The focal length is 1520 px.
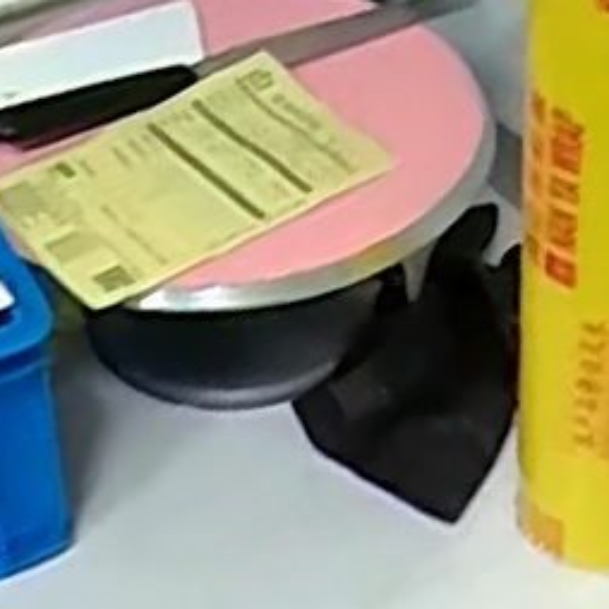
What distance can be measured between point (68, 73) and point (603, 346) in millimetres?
373

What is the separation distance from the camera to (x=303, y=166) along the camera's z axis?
808mm

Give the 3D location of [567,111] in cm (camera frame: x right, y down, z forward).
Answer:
(10.7, -7.9, 61.6)

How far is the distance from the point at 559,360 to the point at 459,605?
15.0 centimetres

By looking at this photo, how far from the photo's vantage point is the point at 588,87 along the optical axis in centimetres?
60.0

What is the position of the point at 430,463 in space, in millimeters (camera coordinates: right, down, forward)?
(69, 86, 832)

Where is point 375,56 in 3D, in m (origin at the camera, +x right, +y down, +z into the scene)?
(0.043, -0.150, 0.915)

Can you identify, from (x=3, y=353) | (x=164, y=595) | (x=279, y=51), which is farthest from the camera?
(x=279, y=51)

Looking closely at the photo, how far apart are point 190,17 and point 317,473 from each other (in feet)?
0.963

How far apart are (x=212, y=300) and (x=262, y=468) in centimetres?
13.4

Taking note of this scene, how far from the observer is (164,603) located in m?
0.786

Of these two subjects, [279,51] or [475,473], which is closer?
[475,473]

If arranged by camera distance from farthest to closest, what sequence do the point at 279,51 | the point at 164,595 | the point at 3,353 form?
the point at 279,51, the point at 164,595, the point at 3,353

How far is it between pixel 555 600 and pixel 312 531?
0.442 ft

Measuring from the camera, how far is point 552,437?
0.739 metres

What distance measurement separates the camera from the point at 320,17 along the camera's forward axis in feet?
3.114

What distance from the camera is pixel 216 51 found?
2.997 ft

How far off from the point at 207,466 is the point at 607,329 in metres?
0.274

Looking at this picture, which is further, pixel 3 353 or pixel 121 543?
pixel 121 543

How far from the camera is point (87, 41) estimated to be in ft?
3.015

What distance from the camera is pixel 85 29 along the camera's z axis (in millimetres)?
937

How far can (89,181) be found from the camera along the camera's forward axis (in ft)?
2.651
